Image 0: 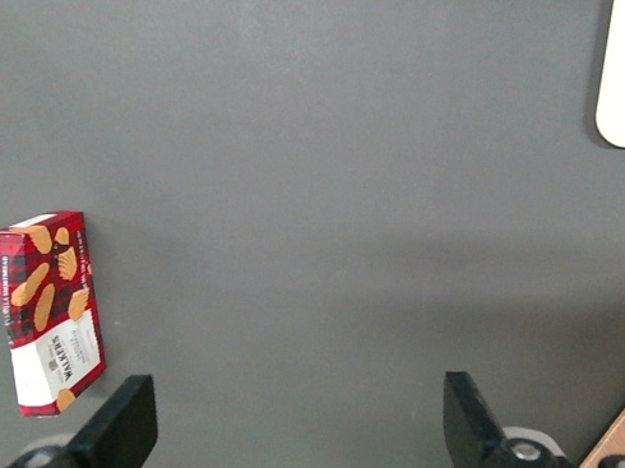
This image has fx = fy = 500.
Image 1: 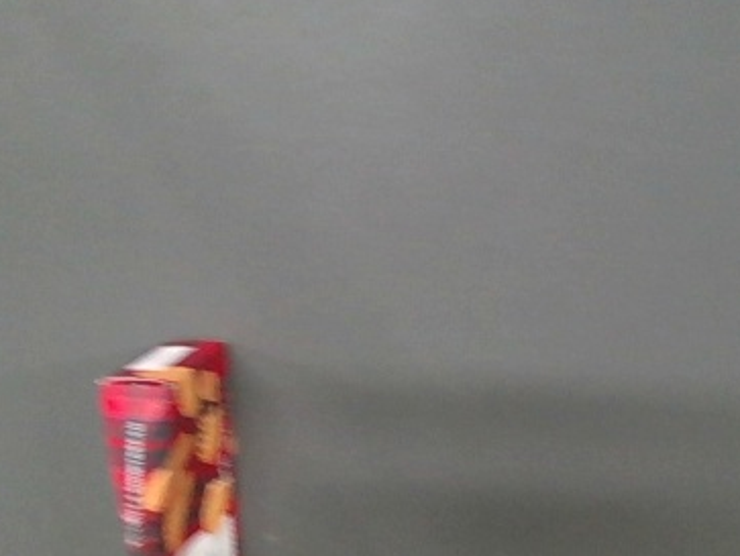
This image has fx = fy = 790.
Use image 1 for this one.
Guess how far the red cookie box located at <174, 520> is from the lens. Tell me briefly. Roughly 47.7 centimeters.
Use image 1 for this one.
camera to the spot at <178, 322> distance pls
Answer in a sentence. It's 54.4 centimeters away.
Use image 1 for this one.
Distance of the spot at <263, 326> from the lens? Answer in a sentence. The spot at <263, 326> sits about 53.8 centimeters away.
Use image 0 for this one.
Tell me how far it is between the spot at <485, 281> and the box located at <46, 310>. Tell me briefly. Approximately 49.4 centimeters.
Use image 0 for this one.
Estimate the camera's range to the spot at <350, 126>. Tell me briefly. Around 53.9 centimeters.
